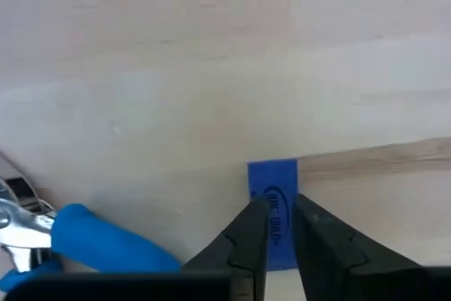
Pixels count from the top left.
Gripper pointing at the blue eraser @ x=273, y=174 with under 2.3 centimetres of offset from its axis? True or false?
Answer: True.
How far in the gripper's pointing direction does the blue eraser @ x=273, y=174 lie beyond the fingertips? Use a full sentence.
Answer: The axial distance from the jaws to the blue eraser @ x=273, y=174 is 1.0 centimetres.
